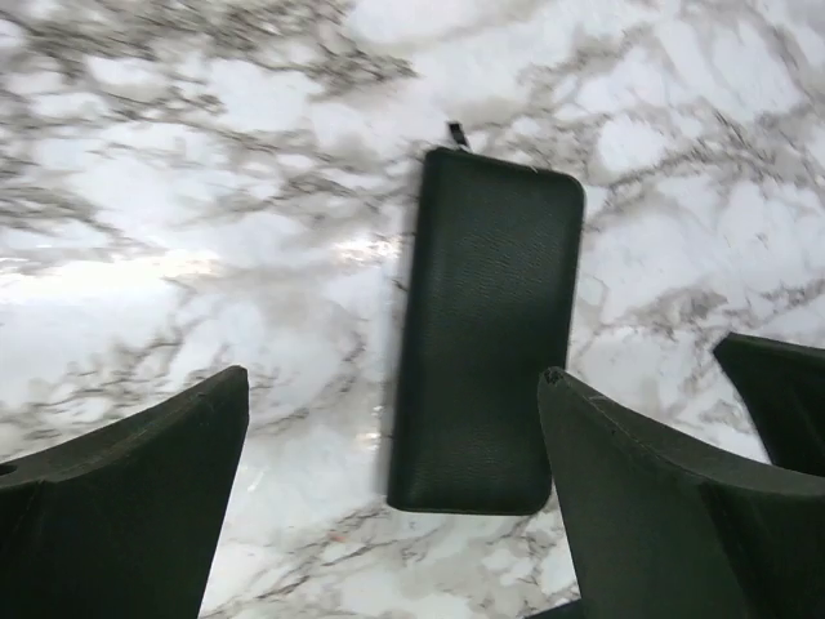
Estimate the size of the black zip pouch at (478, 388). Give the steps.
Real size ≈ 21.8 cm
Endpoints: (464, 512), (506, 162)
Size in the image = √((506 − 464)² + (512 − 162)²) = 353 px
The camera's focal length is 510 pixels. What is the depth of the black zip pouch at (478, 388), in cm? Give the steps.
Distance from the camera = focal length × real size / size in the image = 510 × 21.8 / 353 = 31.5 cm
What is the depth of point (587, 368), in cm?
37.1
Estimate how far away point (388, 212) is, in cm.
31.8
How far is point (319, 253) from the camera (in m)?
0.304
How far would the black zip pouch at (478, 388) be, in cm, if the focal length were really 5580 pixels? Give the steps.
Distance from the camera = focal length × real size / size in the image = 5580 × 21.8 / 353 = 344.6 cm
